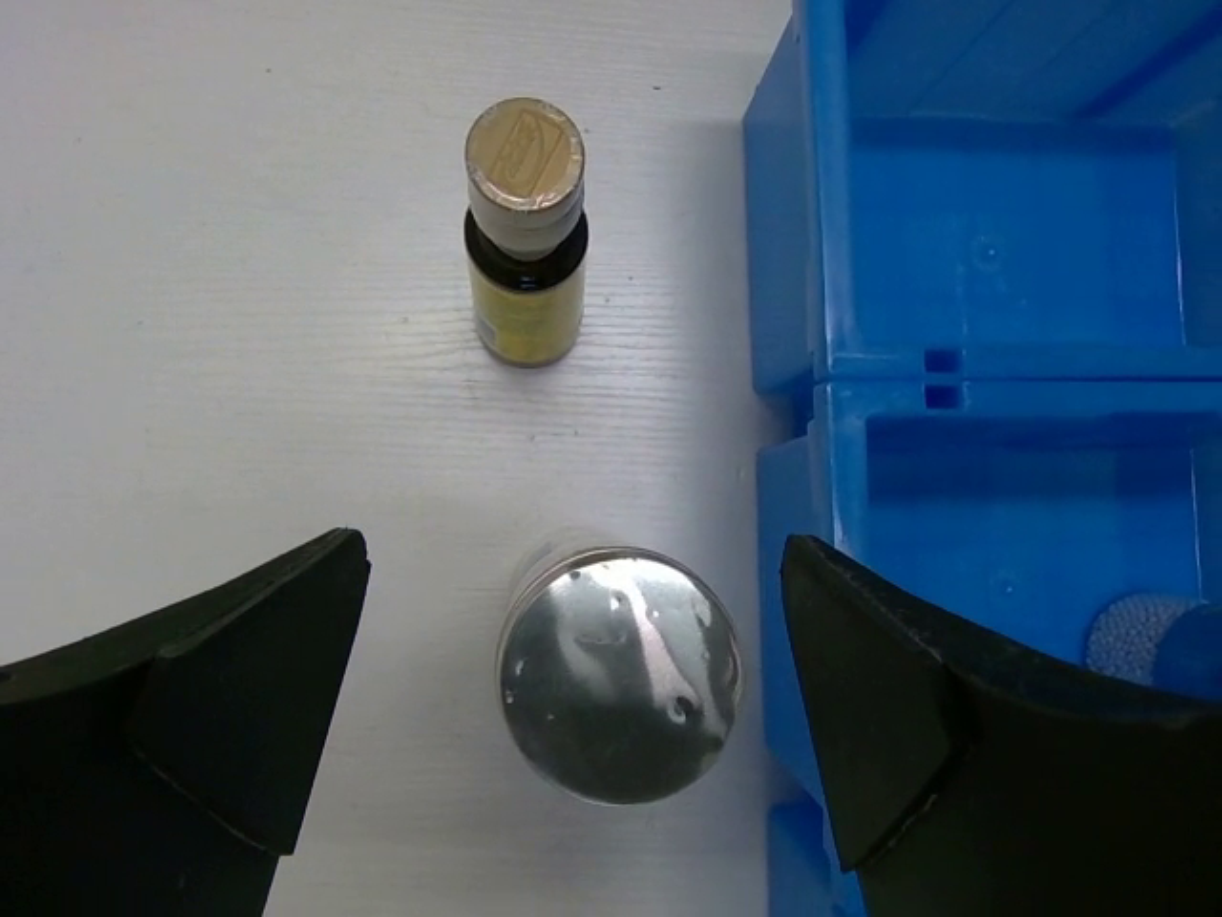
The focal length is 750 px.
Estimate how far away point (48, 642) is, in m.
0.30
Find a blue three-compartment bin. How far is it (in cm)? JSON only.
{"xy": [986, 176], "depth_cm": 34.1}
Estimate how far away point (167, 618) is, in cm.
9.7
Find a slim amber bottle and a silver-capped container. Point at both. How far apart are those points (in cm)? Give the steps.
Slim amber bottle: at (527, 234), depth ≈ 18.5 cm
Silver-capped container: at (617, 654), depth ≈ 16.9 cm
Difference across the image ≈ 10.2 cm
Depth difference = 18.5 − 16.9 = 1.6 cm
Distance = √(difference across the image² + depth difference²) = √(10.2² + 1.6²) = 10.3 cm
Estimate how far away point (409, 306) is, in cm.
31.8
